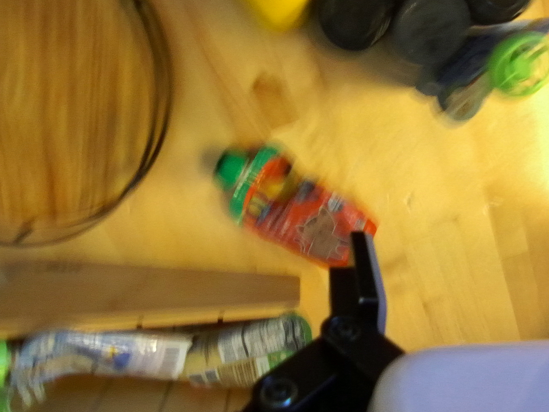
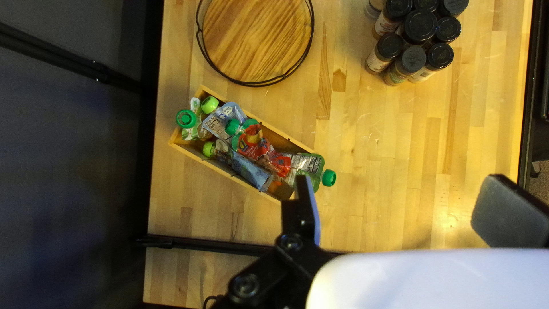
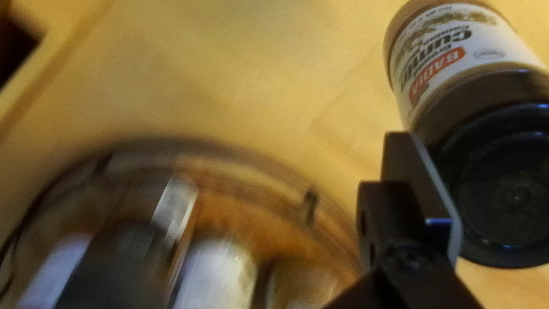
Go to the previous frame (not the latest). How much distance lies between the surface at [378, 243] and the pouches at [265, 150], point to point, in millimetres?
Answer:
318 millimetres.
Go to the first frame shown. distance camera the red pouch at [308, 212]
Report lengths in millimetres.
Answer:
379 millimetres.
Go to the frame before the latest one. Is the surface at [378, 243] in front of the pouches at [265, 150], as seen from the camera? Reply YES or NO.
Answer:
NO.
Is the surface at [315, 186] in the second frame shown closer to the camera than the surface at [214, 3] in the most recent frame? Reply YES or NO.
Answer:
NO.
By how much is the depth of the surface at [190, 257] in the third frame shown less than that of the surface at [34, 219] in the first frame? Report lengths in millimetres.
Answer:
63 millimetres.
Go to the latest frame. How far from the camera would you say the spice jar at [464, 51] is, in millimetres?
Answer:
174 millimetres.
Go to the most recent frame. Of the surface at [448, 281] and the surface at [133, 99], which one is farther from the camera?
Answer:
The surface at [133, 99].
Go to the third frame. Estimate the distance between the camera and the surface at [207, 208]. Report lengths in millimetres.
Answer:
361 millimetres.
